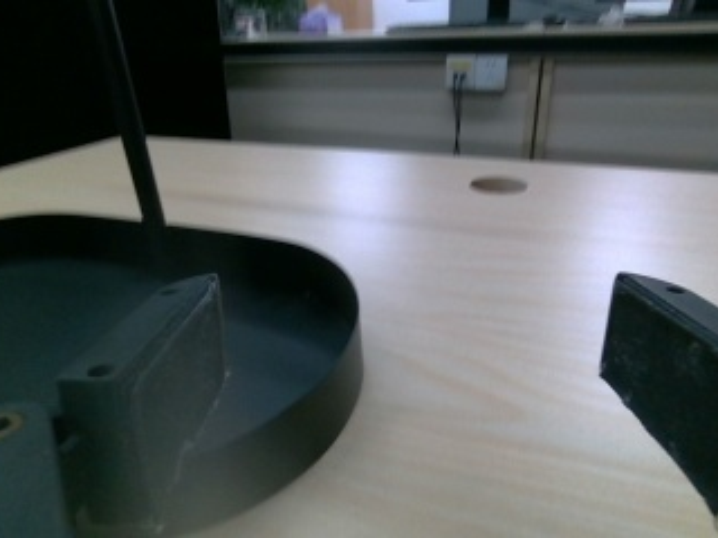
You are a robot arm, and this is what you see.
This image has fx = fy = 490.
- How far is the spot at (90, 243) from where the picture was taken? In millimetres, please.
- Roughly 314 millimetres.
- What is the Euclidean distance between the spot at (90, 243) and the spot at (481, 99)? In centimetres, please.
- Roughly 129 centimetres.
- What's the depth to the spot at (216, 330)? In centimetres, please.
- Roughly 10 centimetres.
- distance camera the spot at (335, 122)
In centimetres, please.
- Roughly 163 centimetres.
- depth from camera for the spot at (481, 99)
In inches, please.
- Roughly 55 inches.
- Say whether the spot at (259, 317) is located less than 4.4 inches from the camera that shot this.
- No.
